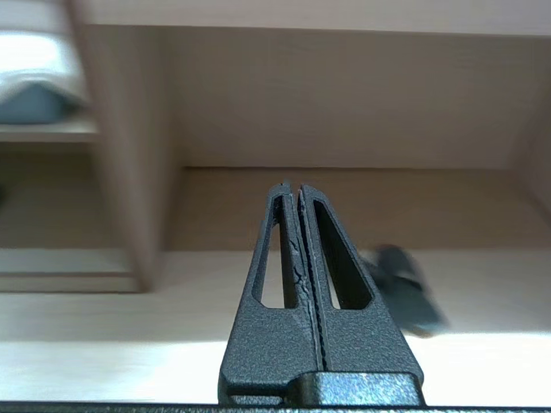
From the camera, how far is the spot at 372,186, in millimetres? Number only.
1237
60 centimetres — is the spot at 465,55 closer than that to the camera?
Nope
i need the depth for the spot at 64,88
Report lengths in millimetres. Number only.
612
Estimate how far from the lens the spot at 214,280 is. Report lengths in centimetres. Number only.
92.4
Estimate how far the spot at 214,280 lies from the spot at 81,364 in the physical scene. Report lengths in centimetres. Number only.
33.6
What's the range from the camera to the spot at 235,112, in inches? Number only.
45.7
